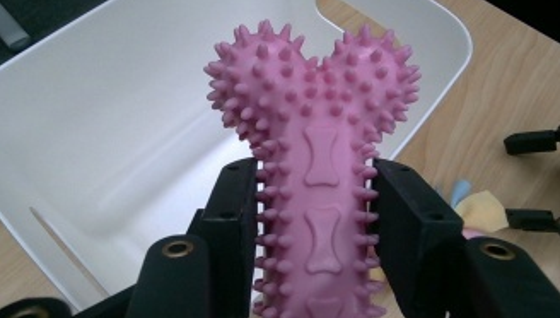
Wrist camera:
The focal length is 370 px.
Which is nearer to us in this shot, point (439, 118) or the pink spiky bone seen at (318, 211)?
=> the pink spiky bone seen at (318, 211)
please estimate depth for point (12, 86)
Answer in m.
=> ~0.202 metres
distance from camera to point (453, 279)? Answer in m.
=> ~0.073 metres
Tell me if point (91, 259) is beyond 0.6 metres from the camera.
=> no
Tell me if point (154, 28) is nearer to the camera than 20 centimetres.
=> no
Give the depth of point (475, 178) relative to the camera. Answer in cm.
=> ~34.9 centimetres
